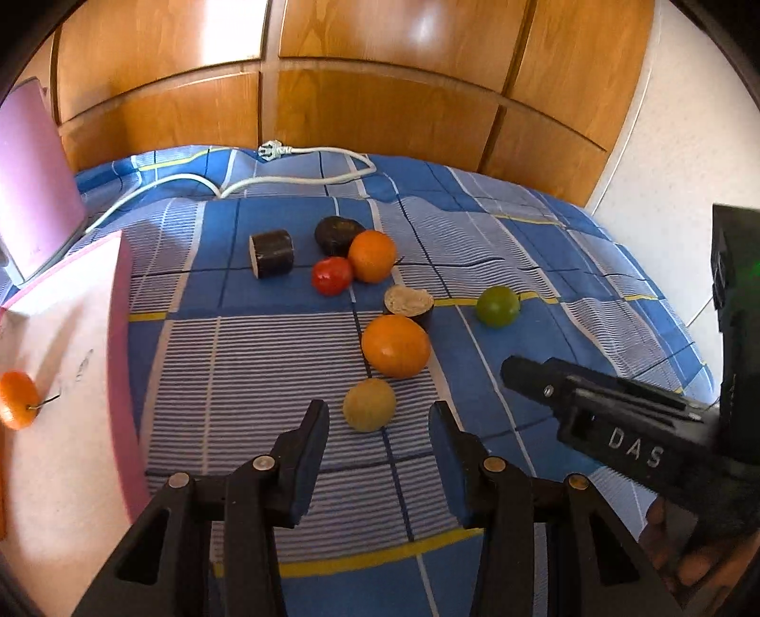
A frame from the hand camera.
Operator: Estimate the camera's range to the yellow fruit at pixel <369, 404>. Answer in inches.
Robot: From the lens, the yellow fruit at pixel <369, 404> is about 5.3 inches away.
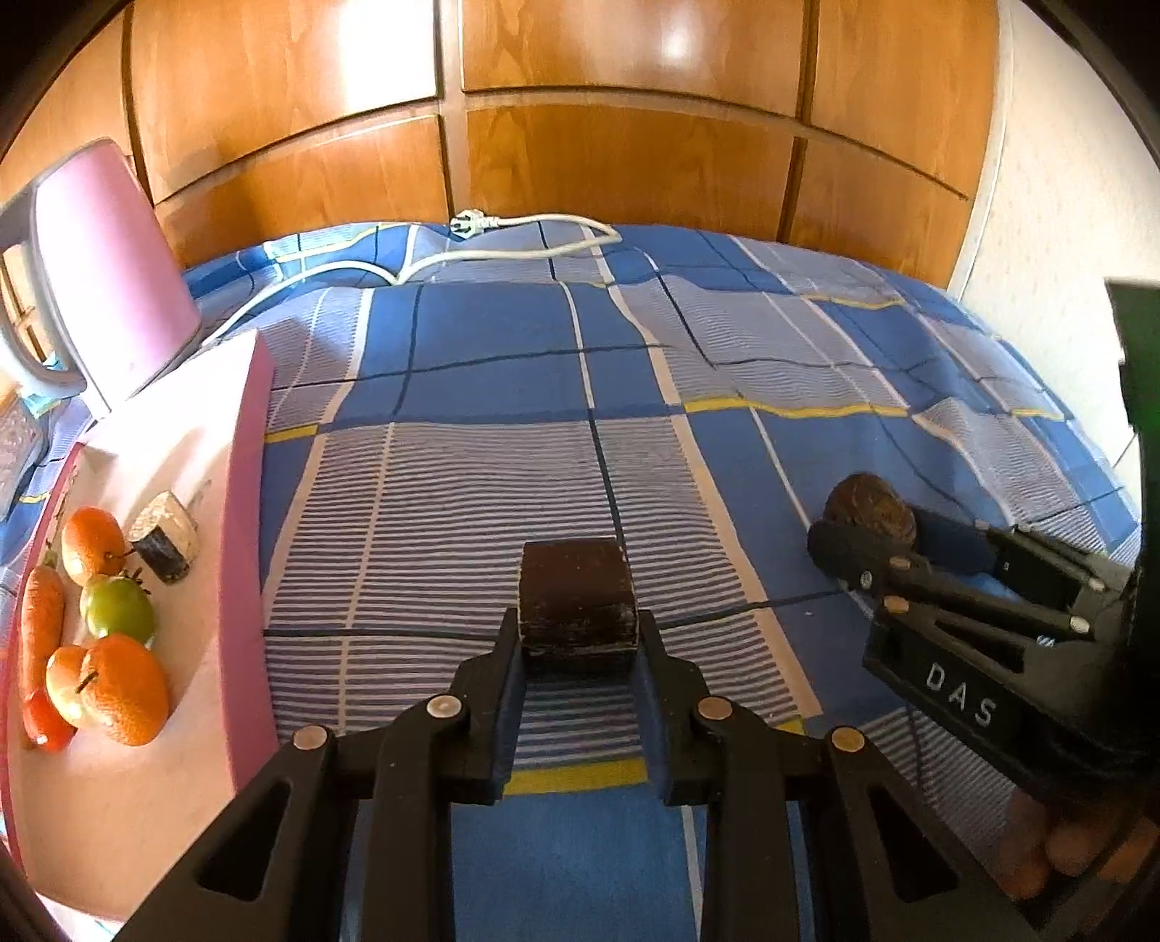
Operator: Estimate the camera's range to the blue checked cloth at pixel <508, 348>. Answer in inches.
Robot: From the lens, the blue checked cloth at pixel <508, 348> is about 9.2 inches away.
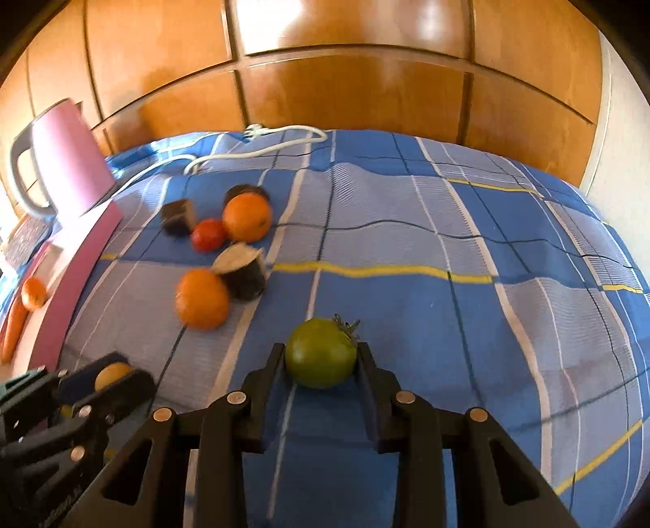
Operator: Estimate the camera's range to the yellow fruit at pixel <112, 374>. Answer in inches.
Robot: From the lens, the yellow fruit at pixel <112, 374> is about 3.7 inches away.
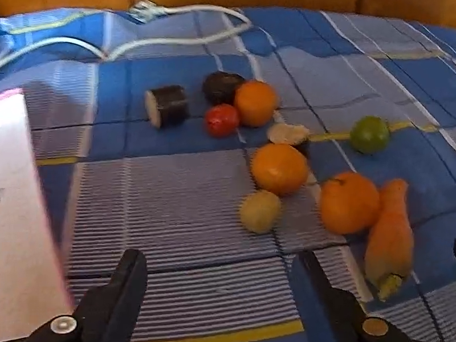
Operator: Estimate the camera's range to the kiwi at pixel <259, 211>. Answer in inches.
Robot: From the lens, the kiwi at pixel <259, 211> is about 8.1 inches away.
